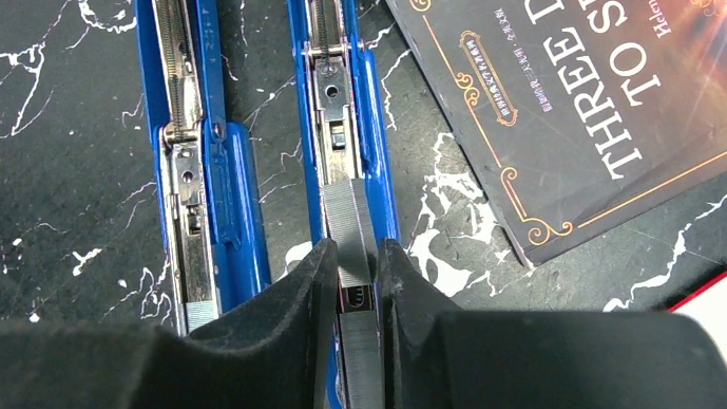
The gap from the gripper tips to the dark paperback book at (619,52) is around 4.8 in.
